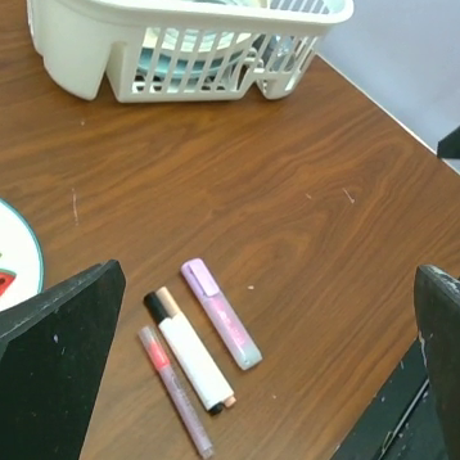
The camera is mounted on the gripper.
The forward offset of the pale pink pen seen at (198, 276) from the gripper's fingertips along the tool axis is 17.8 centimeters.
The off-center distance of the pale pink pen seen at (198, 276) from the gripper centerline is 8.1 centimeters to the left.
